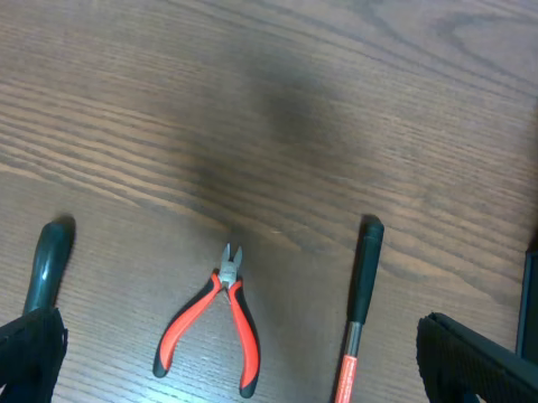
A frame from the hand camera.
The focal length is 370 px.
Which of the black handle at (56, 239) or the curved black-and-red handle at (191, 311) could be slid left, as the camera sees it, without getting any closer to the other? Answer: The black handle
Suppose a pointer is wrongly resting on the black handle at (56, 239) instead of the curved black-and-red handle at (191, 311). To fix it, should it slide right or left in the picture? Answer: Right
